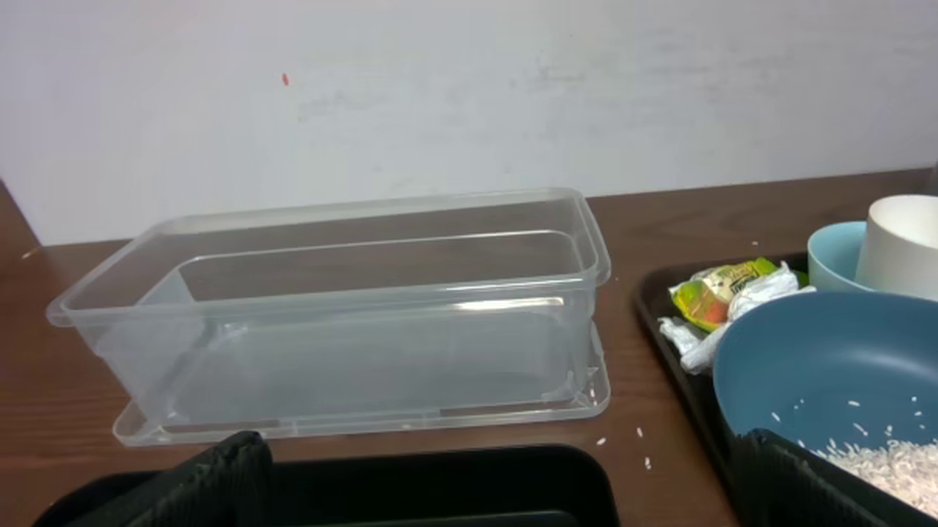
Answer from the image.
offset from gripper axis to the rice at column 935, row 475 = right by 223 mm / down by 129 mm
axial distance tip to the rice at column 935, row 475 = 115 mm
